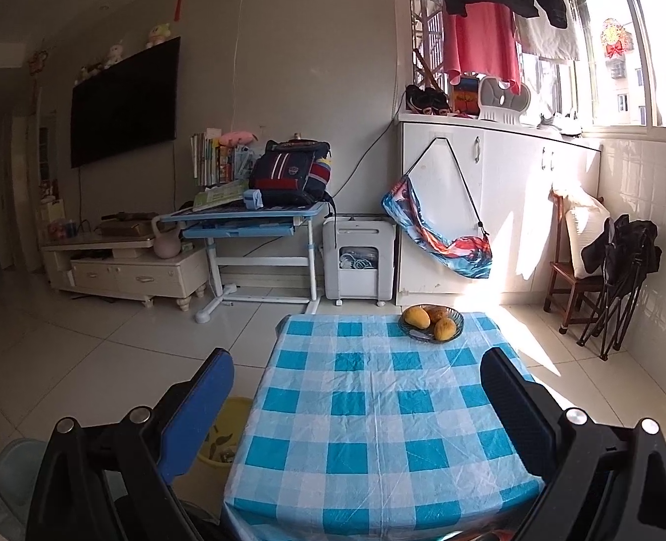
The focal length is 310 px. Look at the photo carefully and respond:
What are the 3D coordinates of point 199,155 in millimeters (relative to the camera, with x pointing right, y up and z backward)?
(-740, 624, -1493)

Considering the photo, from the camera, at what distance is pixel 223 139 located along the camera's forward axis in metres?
1.543

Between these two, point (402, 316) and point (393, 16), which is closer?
point (402, 316)

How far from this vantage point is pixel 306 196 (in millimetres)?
1275

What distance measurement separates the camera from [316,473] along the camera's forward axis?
34.5cm

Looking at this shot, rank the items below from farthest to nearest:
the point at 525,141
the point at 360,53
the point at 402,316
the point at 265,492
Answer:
1. the point at 360,53
2. the point at 525,141
3. the point at 402,316
4. the point at 265,492

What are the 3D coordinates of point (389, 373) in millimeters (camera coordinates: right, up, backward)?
(103, -191, -542)

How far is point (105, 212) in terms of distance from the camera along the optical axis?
1913 mm

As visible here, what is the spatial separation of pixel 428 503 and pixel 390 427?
145mm

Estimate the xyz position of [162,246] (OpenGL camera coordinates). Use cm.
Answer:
(-96.7, 12.9, -155.2)

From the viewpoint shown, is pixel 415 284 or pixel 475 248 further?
pixel 415 284

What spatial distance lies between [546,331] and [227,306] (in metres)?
1.772

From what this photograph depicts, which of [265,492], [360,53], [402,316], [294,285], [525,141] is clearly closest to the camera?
[265,492]

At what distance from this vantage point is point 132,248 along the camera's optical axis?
1.594 meters

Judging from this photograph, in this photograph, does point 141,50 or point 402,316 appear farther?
point 141,50

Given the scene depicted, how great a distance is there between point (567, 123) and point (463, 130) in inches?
26.52

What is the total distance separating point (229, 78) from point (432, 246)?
4.929 feet

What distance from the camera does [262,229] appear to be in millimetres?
1305

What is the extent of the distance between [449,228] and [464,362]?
1027 mm

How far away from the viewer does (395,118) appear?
4.937 feet

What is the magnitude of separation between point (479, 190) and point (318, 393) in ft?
4.213

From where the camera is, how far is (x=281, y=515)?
28.3cm

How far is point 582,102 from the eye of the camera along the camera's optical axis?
4.266 feet
